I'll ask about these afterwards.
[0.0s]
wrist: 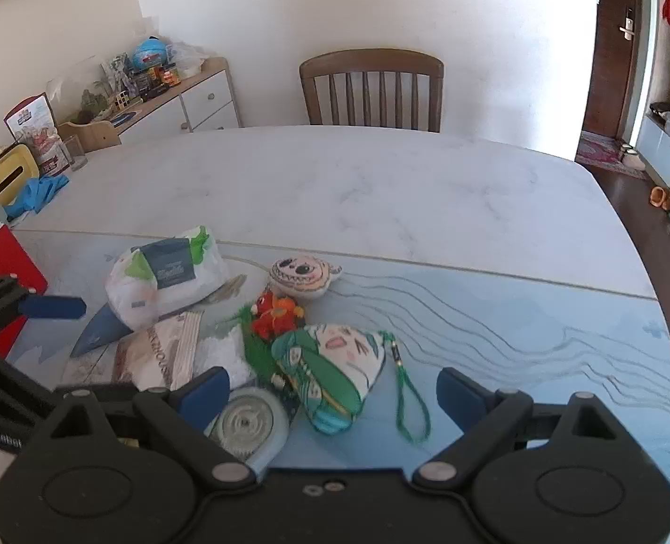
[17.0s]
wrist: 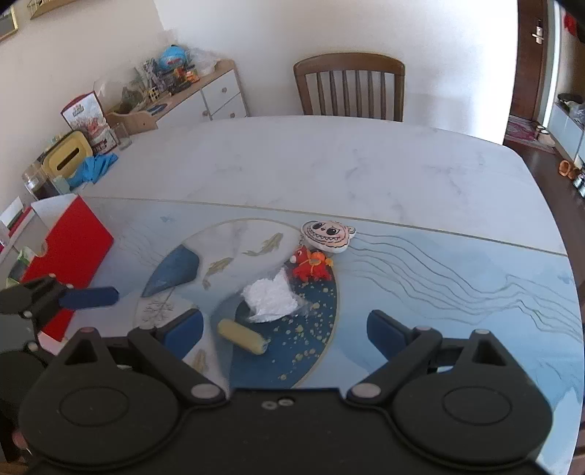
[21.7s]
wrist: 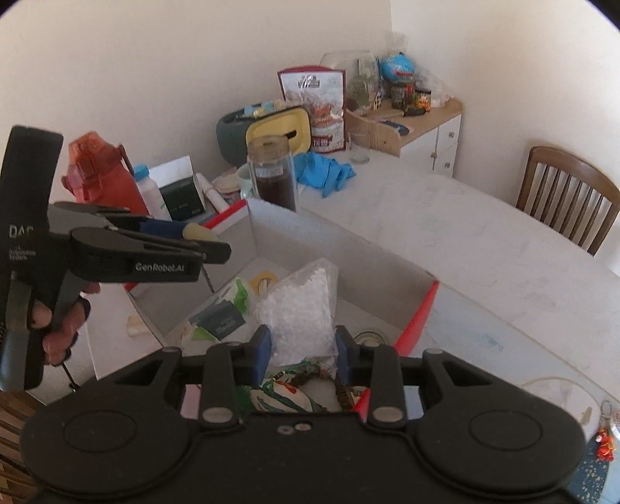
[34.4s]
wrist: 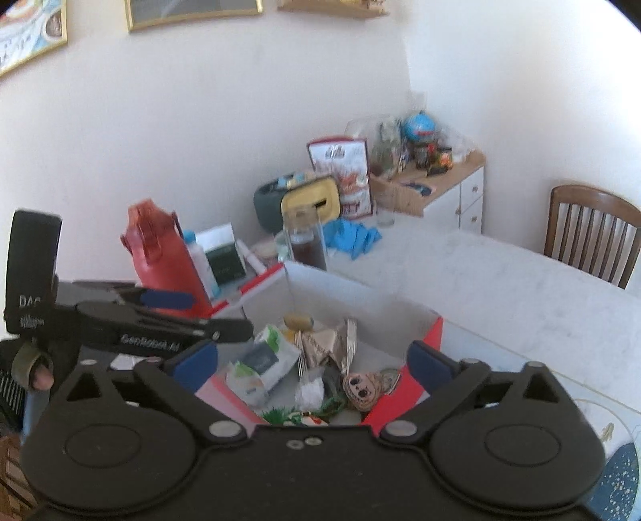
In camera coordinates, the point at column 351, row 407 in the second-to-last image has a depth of 10.7 in.
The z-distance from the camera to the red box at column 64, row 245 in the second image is 12.0 in.
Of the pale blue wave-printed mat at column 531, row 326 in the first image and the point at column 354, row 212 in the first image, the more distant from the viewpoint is the point at column 354, row 212 in the first image.
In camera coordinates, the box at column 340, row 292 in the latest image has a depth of 17.1 in.
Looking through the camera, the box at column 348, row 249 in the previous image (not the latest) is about 12.8 in away.
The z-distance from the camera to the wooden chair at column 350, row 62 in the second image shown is 34.2 in.
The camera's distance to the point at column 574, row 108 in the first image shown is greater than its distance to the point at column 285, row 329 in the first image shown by 25.7 in.
